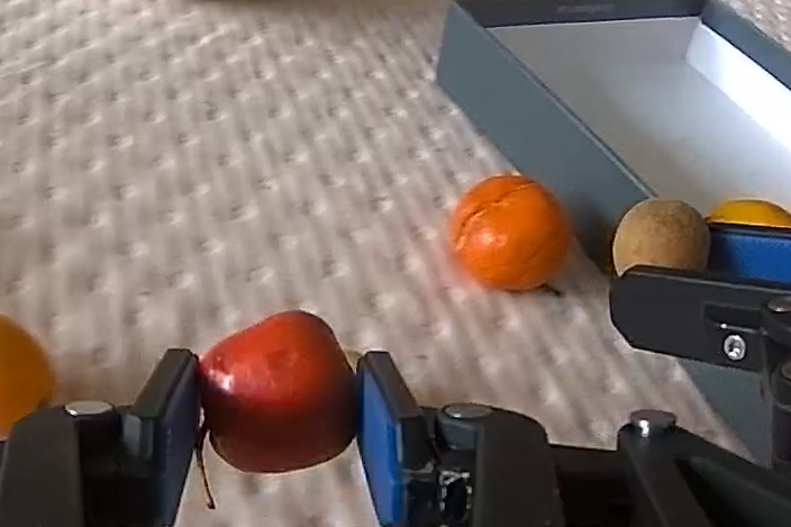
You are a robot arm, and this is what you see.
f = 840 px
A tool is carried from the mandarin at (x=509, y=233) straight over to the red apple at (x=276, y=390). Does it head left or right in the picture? left
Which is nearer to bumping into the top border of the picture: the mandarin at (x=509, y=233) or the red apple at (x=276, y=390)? the mandarin
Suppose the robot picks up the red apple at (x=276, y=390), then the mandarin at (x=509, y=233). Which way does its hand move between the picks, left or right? right
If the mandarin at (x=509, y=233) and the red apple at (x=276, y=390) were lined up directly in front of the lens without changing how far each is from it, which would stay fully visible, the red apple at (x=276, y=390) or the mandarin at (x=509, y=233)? the red apple
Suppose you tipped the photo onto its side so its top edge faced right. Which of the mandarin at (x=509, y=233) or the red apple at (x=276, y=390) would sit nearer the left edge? the red apple
